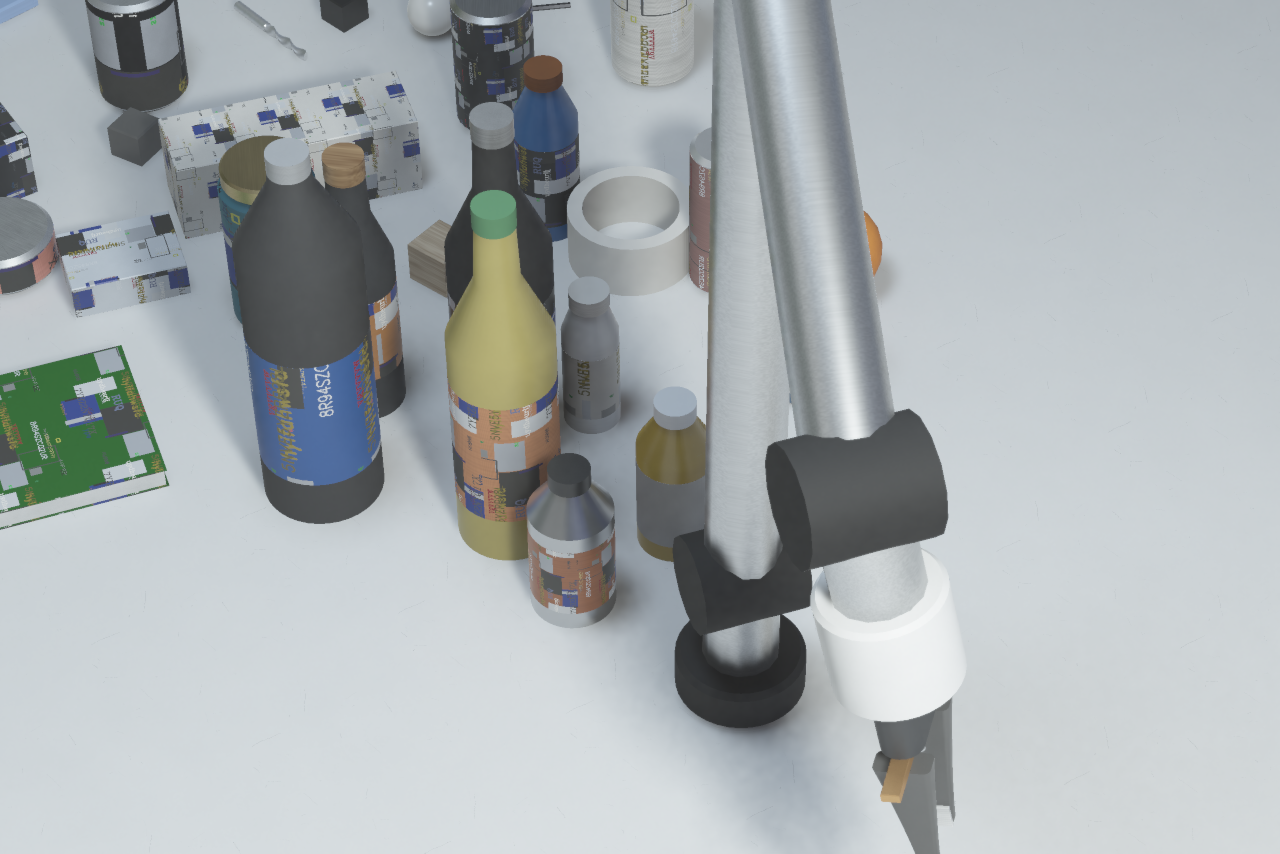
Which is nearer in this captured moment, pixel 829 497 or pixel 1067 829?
pixel 829 497

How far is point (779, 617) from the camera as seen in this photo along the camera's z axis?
207.9 cm

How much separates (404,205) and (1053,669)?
68.5 centimetres

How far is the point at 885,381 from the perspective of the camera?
5.223 ft

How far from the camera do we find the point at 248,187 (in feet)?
7.491

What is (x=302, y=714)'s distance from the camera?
2.116 meters

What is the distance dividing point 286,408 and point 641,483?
253 mm

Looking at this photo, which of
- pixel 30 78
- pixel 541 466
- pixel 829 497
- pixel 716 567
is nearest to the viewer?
pixel 829 497

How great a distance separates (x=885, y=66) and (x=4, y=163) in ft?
2.403

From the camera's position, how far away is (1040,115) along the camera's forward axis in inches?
101.03

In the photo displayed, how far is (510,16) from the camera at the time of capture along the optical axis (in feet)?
8.104

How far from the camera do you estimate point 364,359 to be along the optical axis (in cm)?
216.4

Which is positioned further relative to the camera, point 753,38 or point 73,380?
point 73,380

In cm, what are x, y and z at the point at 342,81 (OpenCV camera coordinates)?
(-23.9, -27.7, 249.3)

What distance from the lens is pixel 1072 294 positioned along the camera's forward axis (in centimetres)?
241.0

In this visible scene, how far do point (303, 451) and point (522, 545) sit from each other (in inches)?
6.63

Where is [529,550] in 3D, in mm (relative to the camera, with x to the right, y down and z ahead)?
(-76, 85, 2143)

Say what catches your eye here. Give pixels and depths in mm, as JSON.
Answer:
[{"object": "block", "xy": [135, 136], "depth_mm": 2509}, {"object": "bottle", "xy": [670, 472], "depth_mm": 2149}]
